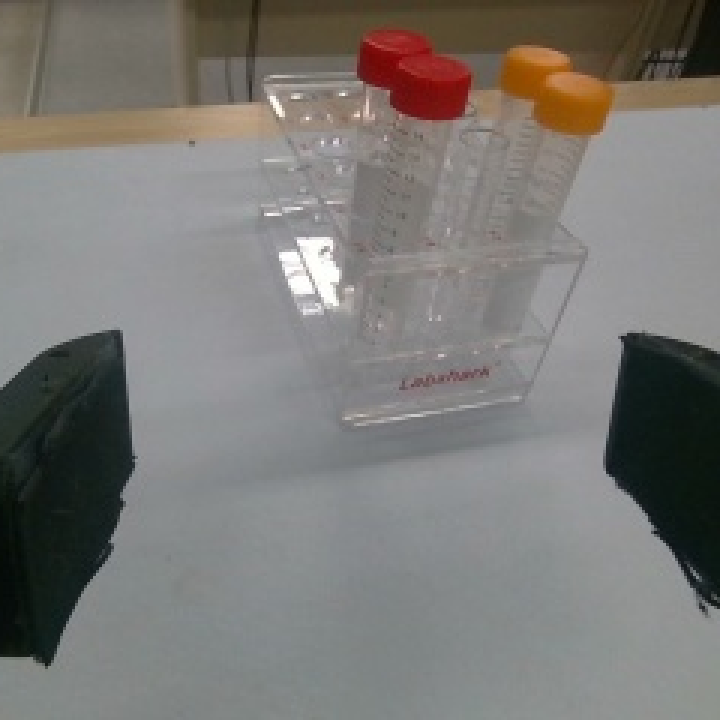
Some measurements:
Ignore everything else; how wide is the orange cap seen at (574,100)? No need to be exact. 2 centimeters
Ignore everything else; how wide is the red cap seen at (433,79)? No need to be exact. 2 centimeters
